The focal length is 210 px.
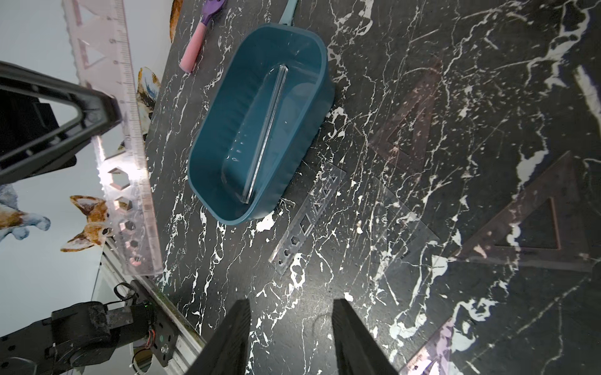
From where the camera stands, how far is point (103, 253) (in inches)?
24.10

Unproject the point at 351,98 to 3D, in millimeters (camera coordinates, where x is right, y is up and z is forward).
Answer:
(80, 114, 279)

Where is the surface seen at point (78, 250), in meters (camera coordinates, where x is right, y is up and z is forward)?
(-0.577, -0.152, 0.566)

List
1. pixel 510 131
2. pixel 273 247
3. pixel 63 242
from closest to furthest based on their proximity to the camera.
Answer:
pixel 510 131 → pixel 273 247 → pixel 63 242

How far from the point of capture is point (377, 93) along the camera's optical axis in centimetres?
26.1

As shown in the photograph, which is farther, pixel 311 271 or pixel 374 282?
pixel 311 271

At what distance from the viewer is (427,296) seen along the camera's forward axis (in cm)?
20.9

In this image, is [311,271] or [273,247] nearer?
[311,271]

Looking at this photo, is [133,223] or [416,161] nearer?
[133,223]

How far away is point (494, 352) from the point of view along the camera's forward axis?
18.0 cm

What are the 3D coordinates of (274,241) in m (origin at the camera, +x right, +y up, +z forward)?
(-0.025, -0.072, 0.315)

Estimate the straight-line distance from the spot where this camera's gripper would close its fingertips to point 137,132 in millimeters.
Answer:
162

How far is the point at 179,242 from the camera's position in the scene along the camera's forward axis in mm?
442

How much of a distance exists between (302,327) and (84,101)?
11.82 inches

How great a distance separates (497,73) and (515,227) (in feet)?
0.449

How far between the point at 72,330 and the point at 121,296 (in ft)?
0.494

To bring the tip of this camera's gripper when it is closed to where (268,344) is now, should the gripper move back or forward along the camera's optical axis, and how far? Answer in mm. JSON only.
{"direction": "back", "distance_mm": 24}

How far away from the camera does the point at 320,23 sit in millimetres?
322

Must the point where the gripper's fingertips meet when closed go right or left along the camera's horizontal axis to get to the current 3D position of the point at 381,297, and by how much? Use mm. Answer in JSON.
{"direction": "right", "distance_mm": 93}

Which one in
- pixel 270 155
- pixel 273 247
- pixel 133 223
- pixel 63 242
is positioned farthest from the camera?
pixel 63 242

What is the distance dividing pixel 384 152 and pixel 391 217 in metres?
0.071

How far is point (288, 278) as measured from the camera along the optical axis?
0.295 m

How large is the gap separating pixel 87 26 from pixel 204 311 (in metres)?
0.387

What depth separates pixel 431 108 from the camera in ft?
0.749

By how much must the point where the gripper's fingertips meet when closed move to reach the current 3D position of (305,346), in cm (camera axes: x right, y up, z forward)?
(1.2, -13.7, 17.5)

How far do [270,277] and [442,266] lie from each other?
0.215m

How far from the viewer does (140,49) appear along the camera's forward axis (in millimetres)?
579
